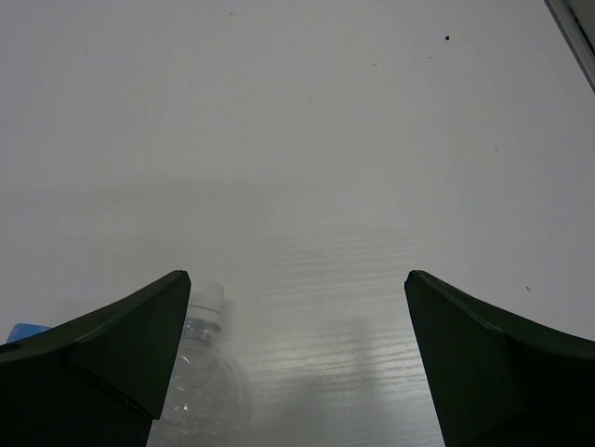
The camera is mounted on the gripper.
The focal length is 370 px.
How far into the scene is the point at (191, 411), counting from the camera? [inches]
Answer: About 7.3 inches.
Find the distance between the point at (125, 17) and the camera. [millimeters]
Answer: About 309 millimeters.
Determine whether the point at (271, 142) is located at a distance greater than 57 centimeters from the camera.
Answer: No.
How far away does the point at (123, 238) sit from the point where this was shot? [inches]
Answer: About 8.9 inches.
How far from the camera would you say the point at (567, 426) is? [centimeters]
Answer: About 6.2 centimeters.
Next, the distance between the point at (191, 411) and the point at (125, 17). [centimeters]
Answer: About 31.5 centimeters.
